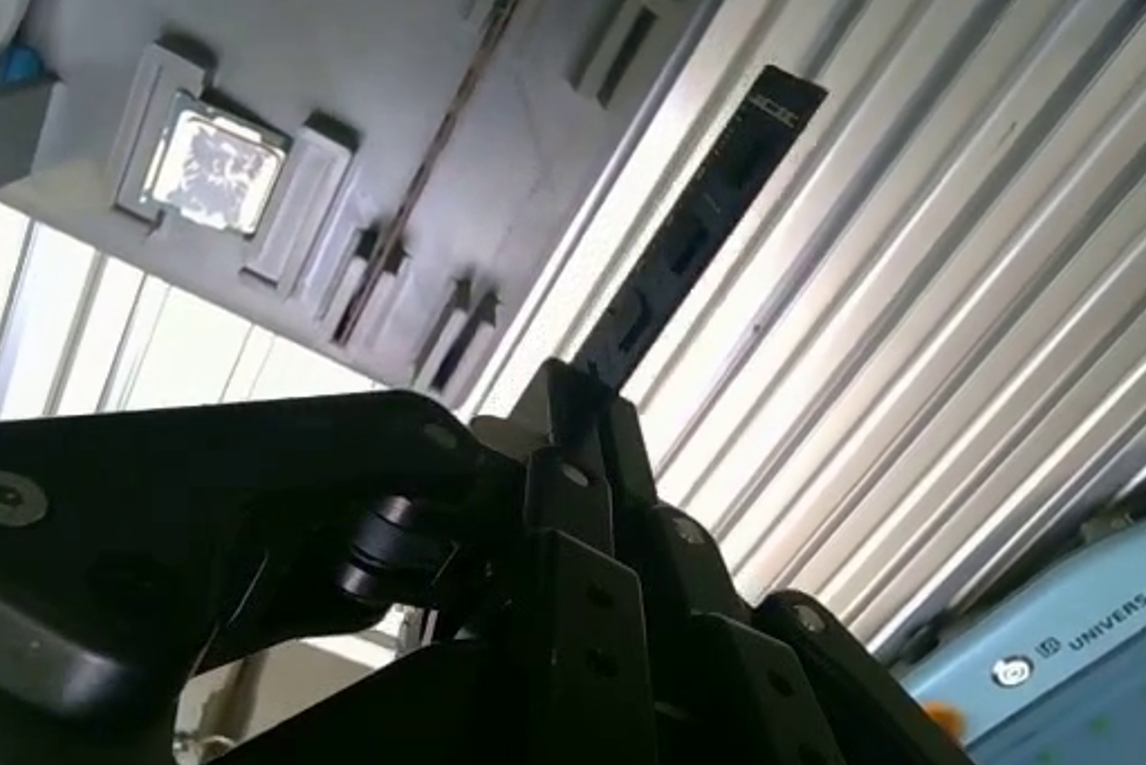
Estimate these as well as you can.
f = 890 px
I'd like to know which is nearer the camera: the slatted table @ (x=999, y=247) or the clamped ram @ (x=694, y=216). the clamped ram
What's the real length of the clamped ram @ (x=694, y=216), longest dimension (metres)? about 0.056 metres
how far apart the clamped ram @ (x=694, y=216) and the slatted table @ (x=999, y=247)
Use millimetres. about 225 millimetres
